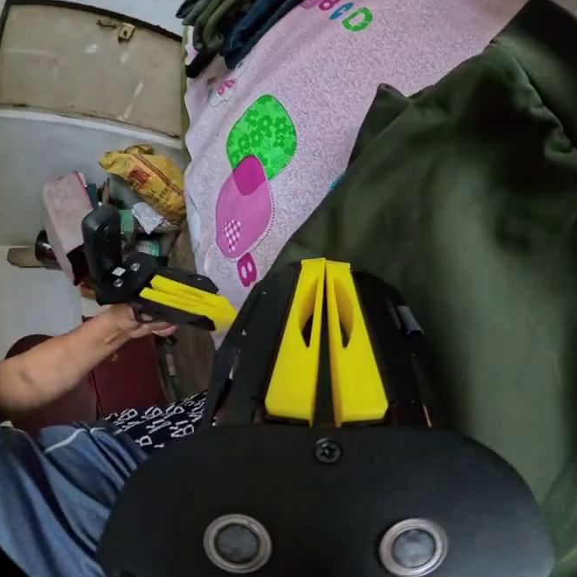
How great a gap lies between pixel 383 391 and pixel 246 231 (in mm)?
309

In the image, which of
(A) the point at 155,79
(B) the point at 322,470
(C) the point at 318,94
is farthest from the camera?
(A) the point at 155,79

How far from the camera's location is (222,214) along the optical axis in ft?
1.244

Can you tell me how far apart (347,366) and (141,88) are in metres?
2.413

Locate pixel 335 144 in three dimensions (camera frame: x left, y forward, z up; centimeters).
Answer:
(-4.9, 24.0, 15.9)

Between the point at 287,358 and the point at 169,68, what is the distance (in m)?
2.336

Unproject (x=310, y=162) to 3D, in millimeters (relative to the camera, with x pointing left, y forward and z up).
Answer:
(-23, 263, 147)

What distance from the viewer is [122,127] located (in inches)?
64.74

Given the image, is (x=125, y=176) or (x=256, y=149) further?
(x=125, y=176)

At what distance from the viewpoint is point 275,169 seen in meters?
0.300

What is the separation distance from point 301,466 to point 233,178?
38.8cm

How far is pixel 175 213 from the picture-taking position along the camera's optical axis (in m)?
2.387

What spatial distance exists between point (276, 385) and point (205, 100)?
617 mm

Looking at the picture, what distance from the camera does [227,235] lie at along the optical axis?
372mm

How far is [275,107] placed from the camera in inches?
11.47

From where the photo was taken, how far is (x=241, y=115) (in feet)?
1.127

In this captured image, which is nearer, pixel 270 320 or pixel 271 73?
pixel 270 320

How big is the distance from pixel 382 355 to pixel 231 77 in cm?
56.0

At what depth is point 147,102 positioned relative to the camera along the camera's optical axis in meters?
1.542

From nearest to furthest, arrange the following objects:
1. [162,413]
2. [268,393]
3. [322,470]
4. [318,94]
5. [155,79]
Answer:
[322,470] → [268,393] → [318,94] → [162,413] → [155,79]

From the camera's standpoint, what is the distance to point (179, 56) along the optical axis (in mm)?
1269

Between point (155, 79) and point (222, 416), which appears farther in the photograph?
point (155, 79)

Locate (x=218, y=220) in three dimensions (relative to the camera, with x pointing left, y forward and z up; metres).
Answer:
(0.117, 0.389, 0.108)
